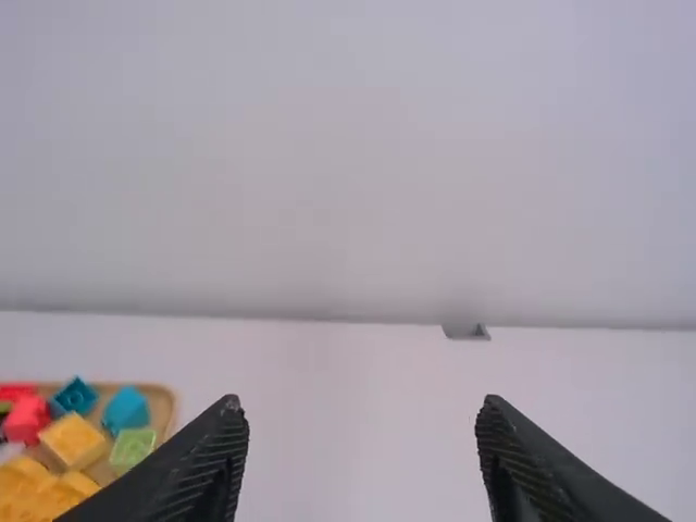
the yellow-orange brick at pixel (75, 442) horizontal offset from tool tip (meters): 0.249 to the left
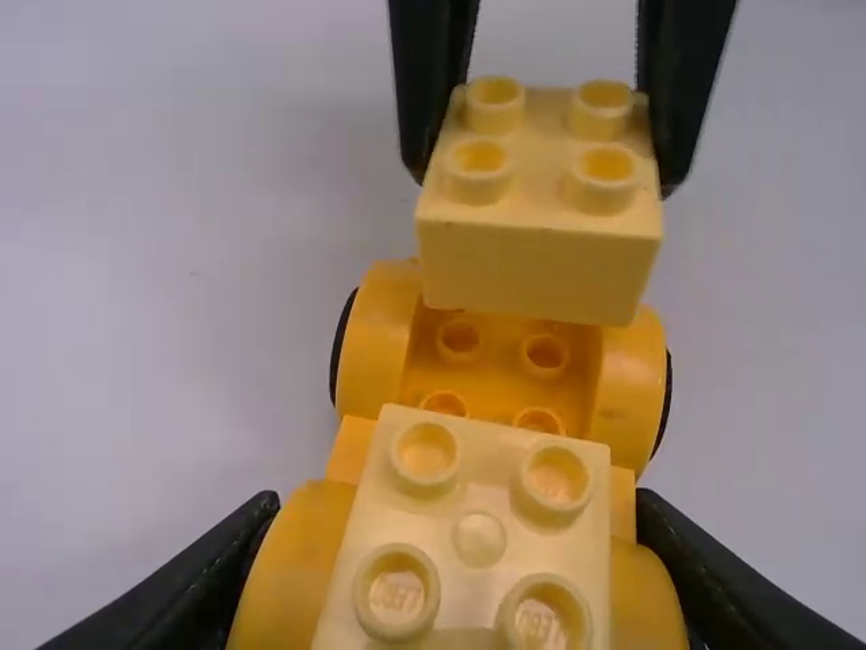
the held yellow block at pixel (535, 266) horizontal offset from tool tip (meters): 0.012 to the right
